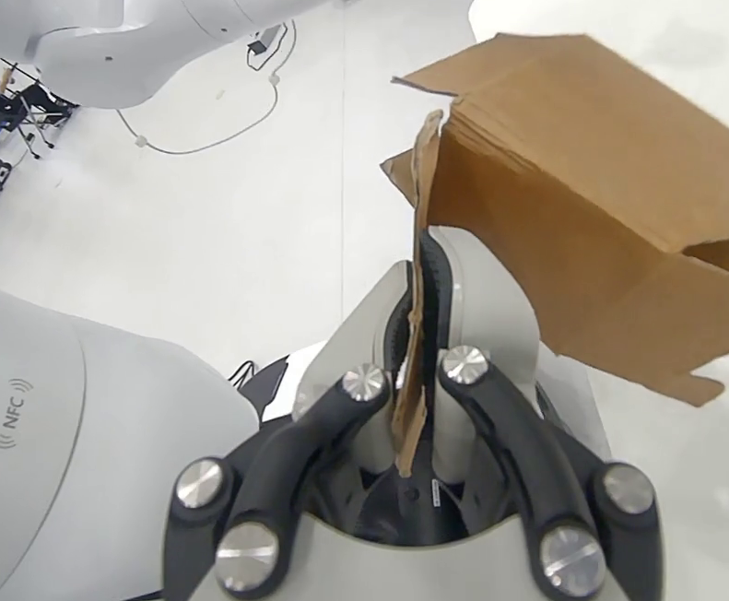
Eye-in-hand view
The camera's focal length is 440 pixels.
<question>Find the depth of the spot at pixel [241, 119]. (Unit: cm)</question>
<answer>250.7cm</answer>
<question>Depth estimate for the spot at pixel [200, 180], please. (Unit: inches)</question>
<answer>97.3in</answer>
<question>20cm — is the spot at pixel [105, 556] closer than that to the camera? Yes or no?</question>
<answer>no</answer>
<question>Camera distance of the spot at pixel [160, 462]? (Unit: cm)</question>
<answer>32.5cm</answer>
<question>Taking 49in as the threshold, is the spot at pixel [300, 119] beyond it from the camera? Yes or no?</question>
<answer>yes</answer>
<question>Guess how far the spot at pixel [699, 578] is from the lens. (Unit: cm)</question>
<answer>23.3cm</answer>
